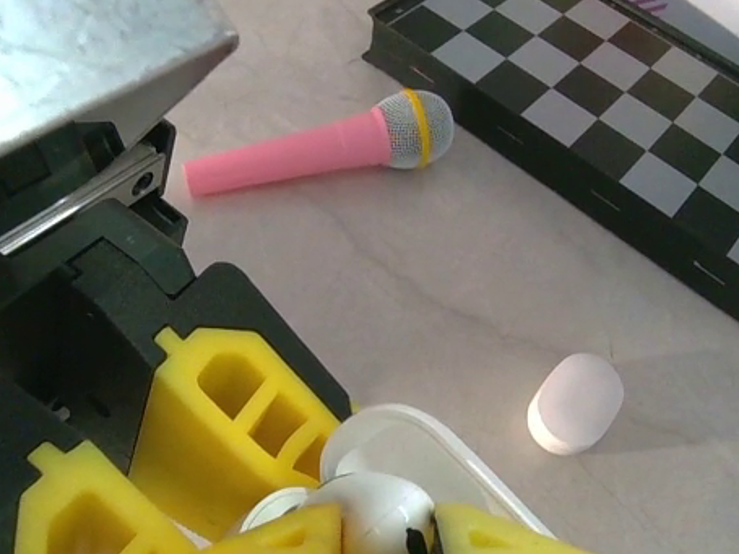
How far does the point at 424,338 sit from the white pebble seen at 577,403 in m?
0.094 m or so.
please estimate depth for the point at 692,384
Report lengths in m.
Somewhere near 0.384 m.
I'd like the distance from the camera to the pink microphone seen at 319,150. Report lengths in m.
It's 0.412 m away.
